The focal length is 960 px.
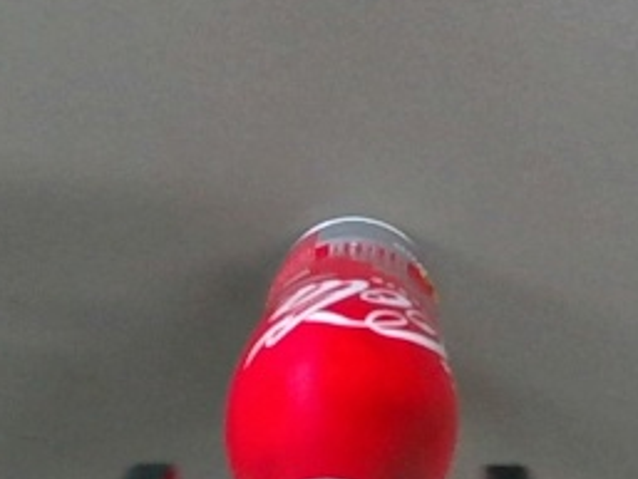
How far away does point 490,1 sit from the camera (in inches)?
11.65

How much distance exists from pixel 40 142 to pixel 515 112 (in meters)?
0.153

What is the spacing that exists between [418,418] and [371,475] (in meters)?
0.023

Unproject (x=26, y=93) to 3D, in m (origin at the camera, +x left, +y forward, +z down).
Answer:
(0.093, 0.309, -0.047)

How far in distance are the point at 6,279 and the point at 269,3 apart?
4.93 inches

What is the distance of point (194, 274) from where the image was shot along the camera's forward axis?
318 millimetres

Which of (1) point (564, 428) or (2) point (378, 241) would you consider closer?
(2) point (378, 241)

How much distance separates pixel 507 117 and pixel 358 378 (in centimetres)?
15.0

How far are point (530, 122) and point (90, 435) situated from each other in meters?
0.180

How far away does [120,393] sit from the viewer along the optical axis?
0.328 meters

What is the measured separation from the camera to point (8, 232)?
1.046ft

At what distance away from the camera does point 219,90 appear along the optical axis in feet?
1.004

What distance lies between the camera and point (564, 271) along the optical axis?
31.2cm

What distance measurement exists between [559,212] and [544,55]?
51mm

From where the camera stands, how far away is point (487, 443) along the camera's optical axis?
325 mm

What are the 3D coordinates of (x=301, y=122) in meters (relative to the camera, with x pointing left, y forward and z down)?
(0.005, 0.307, -0.038)

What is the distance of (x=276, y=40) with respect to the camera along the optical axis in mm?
302

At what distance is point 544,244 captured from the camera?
310 mm

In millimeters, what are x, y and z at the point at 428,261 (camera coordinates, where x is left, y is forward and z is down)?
(-36, 313, 7)
